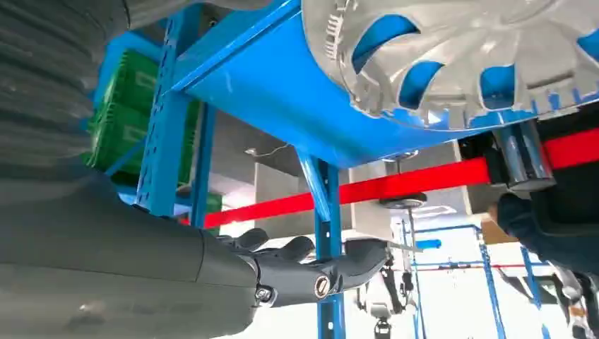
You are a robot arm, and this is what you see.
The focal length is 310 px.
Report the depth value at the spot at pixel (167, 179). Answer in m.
0.404 meters

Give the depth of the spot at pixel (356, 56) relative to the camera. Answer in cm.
33.6 centimeters

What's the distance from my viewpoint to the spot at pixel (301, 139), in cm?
55.2 centimeters

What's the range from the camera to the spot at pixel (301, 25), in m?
0.300 meters

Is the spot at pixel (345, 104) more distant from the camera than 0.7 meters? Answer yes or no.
no

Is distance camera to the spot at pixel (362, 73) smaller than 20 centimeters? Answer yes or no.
no

